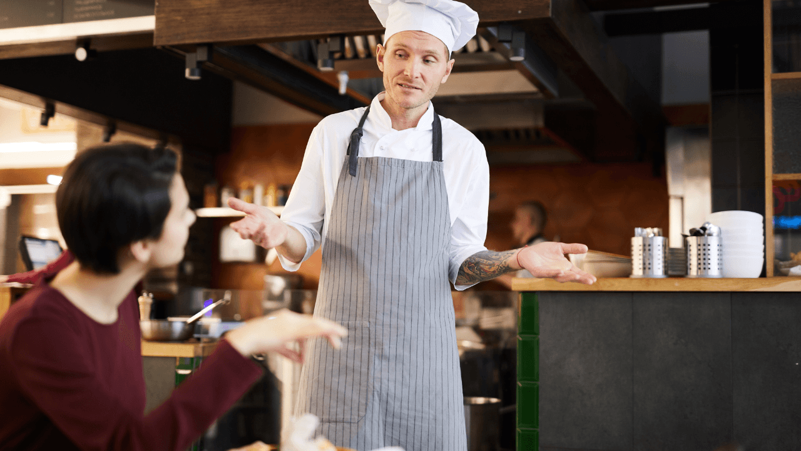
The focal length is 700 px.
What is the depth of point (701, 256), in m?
2.52
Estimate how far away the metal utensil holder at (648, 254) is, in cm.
260.2
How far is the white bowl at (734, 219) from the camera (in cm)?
259.4
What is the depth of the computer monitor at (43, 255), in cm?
400.4
